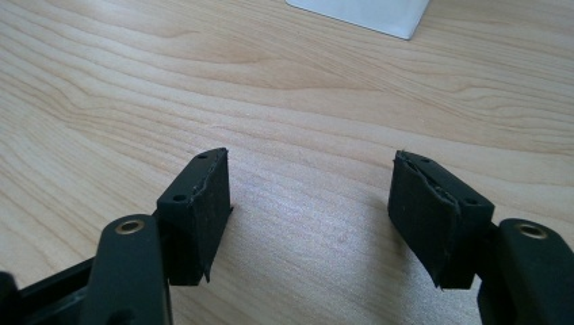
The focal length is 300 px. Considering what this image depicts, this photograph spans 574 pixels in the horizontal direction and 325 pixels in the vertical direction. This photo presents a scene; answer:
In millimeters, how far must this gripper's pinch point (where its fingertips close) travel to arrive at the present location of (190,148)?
51

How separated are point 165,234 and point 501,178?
0.12 m

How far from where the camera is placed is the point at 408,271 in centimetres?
9.4

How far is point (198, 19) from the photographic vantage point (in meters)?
0.17

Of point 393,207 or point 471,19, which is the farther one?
point 471,19

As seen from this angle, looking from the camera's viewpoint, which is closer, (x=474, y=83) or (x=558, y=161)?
(x=558, y=161)

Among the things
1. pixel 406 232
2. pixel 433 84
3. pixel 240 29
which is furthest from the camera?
pixel 240 29

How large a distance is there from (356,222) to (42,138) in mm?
132

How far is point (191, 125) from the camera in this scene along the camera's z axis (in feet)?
0.42

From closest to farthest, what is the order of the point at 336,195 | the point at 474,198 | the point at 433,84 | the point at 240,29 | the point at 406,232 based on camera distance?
the point at 474,198
the point at 406,232
the point at 336,195
the point at 433,84
the point at 240,29

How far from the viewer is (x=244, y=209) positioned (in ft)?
0.35

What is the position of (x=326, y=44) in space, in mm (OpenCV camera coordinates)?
(22, -66, 163)

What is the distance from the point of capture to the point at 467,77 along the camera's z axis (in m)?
0.15

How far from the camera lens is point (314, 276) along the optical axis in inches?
3.67

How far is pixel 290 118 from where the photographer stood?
131 mm

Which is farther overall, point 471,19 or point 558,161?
point 471,19

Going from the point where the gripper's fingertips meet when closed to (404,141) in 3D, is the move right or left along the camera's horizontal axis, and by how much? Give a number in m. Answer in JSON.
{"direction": "right", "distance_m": 0.041}

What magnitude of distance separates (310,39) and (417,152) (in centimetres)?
8.7

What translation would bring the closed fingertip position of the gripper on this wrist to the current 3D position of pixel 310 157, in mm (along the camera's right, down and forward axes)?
(1, -8, 7)

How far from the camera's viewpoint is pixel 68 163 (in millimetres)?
116

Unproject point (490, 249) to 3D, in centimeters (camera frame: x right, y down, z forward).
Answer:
(4.4, 1.9, 6.3)

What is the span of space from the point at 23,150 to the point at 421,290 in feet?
0.52

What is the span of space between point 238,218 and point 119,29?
141mm

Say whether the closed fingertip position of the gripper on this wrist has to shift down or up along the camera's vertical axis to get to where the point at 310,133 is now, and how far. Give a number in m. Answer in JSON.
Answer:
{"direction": "up", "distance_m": 0.019}

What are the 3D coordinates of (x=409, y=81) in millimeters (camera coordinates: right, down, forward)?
(61, -40, 146)

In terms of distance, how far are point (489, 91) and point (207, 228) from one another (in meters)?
0.15

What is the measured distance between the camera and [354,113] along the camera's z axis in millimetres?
133
